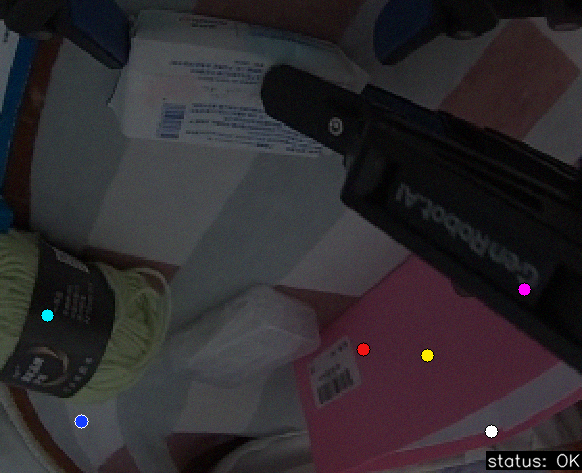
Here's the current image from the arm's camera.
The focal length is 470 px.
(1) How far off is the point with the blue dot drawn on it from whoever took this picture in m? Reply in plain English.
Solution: 0.300 m, roughly.
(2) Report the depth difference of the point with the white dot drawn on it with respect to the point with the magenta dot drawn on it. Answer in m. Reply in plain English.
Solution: Around 0.387 m, I think.
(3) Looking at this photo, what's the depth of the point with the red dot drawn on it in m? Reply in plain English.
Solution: It's about 0.315 m away.
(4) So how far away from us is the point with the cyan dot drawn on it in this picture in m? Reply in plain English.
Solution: About 0.184 m from the camera.
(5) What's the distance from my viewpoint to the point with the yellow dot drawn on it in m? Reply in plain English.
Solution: 0.269 m.
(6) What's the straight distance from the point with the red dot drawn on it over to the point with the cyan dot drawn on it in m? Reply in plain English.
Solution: Best guess: 0.207 m.
